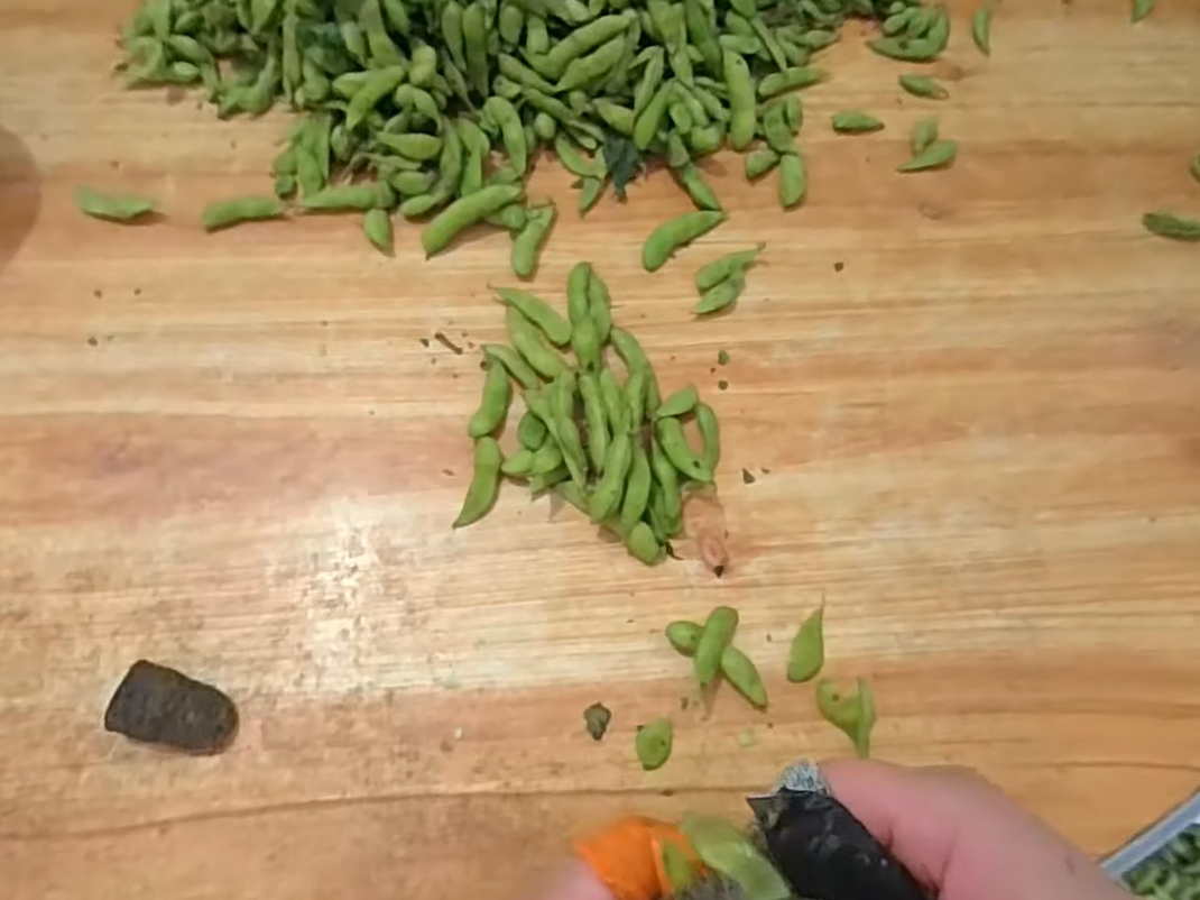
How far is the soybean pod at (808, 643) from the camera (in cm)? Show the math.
Endpoints: (822, 603), (793, 682)
Real size ≈ 3.3 cm
Size in the image = √((822 − 793)² + (682 − 603)²) = 84 px
Focal length ≈ 720 px
Distance from the camera = focal length × real size / size in the image = 720 × 3.3 / 84 = 28.3 cm
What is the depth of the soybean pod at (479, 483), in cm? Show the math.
Endpoints: (489, 436), (464, 526)
Real size ≈ 4.0 cm
Size in the image = √((489 − 464)² + (526 − 436)²) = 93 px
Distance from the camera = focal length × real size / size in the image = 720 × 4.0 / 93 = 31.0 cm
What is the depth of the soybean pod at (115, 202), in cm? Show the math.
Endpoints: (75, 199), (154, 212)
Real size ≈ 4.0 cm
Size in the image = √((154 − 75)² + (212 − 199)²) = 80 px
Distance from the camera = focal length × real size / size in the image = 720 × 4.0 / 80 = 36.0 cm
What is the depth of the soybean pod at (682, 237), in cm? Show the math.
Endpoints: (643, 267), (720, 211)
Real size ≈ 4.9 cm
Size in the image = √((720 − 643)² + (267 − 211)²) = 95 px
Distance from the camera = focal length × real size / size in the image = 720 × 4.9 / 95 = 37.1 cm
